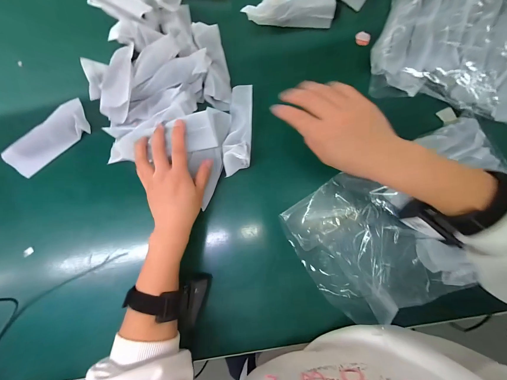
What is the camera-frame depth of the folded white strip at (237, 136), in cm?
33.2
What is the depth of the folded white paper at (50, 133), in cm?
37.1
